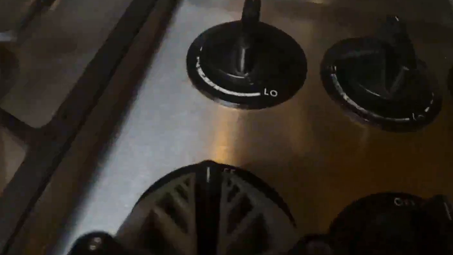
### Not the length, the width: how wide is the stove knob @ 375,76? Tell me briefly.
A gripper closing on the stove knob @ 375,76 needs an opening of about 4.3 centimetres.

